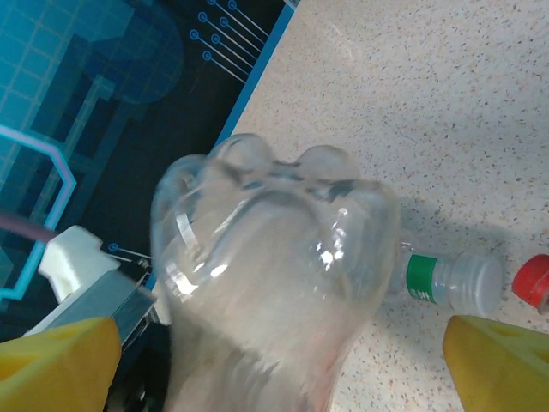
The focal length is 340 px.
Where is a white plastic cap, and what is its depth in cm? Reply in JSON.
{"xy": [475, 287], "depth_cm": 20.3}
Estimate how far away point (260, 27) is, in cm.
69.3
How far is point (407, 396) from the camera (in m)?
0.252
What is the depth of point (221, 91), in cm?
69.2
